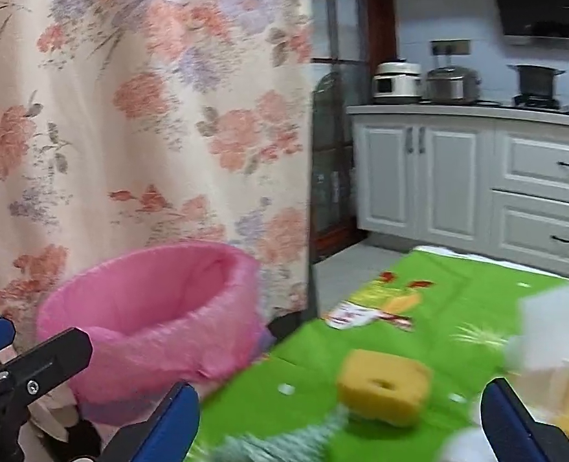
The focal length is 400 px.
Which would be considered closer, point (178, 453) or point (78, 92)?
point (178, 453)

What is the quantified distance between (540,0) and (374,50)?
1.07 m

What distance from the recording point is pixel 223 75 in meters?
0.64

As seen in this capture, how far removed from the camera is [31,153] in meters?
0.43

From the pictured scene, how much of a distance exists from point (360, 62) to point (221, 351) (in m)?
2.37

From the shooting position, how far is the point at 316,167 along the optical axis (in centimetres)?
226.1

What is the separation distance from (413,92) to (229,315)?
77.49 inches

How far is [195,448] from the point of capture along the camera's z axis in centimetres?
27.2

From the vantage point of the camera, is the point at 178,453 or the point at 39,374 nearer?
the point at 178,453

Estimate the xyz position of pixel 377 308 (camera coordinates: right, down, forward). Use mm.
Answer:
(104, 87, 432)

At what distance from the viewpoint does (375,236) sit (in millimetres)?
2235

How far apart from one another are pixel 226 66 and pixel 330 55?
1724 mm

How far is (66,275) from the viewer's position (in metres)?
0.48

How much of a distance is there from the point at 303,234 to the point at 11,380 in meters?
0.73

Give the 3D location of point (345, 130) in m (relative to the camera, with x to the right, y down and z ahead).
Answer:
(0.358, -0.614, 2.350)

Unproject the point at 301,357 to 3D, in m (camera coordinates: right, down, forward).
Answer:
(0.015, 0.120, 0.366)

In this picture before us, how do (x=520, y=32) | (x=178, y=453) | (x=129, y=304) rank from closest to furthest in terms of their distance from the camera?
(x=178, y=453) → (x=129, y=304) → (x=520, y=32)

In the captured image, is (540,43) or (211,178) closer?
(211,178)

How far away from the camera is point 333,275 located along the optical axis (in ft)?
6.50

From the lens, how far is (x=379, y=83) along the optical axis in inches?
79.73

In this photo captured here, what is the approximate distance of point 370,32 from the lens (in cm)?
223.1

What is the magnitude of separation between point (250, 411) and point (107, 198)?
0.40m

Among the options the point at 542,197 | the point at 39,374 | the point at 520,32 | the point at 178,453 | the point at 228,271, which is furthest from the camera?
the point at 520,32
